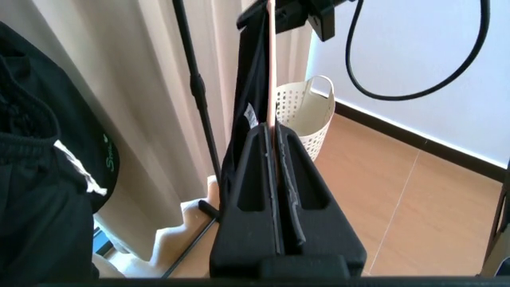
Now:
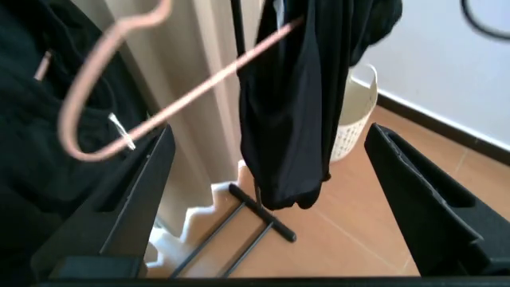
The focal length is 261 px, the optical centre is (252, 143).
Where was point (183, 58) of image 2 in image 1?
[140, 80]
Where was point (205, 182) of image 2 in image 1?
[174, 202]
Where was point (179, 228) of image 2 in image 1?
[149, 251]
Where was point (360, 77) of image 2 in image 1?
[319, 88]
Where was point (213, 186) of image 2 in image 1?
[182, 204]
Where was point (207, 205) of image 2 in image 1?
[177, 224]
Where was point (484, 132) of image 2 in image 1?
[431, 134]
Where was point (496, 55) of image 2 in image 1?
[432, 65]
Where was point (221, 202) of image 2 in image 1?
[192, 220]
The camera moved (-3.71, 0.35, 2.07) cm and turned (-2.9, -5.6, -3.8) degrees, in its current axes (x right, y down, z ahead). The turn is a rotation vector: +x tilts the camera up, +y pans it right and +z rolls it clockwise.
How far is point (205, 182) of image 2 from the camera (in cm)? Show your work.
Match in image 1: (174, 202)
Lens distortion: small
Corrected for the turn = (174, 202) rotated by (2.9, 5.6, 3.8) degrees = (199, 183)
Shift in x = 199 - 205 = -6 px, too small to triangulate
Depth ≈ 112.5 cm
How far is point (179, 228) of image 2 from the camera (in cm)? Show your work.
Match in image 1: (149, 251)
Lens distortion: small
Corrected for the turn = (149, 251) rotated by (2.9, 5.6, 3.8) degrees = (173, 227)
Shift in x = 173 - 179 = -6 px, too small to triangulate
Depth ≈ 115.2 cm
